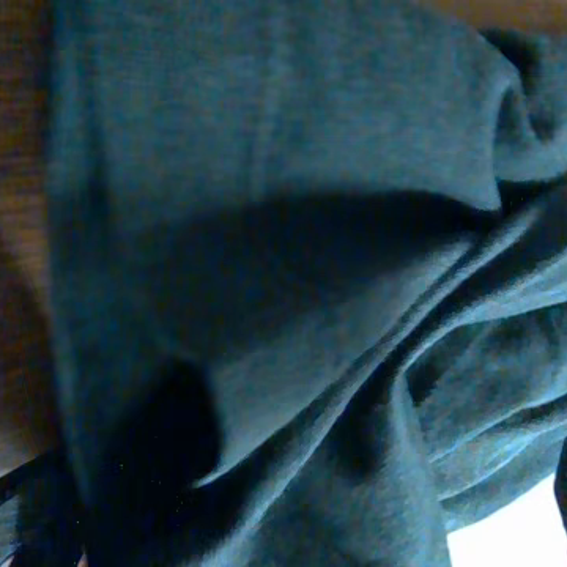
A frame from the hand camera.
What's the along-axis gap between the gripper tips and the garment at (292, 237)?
0.7 cm
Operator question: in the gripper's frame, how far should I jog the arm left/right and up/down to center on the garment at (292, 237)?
left by 0.4 cm / up by 4.3 cm
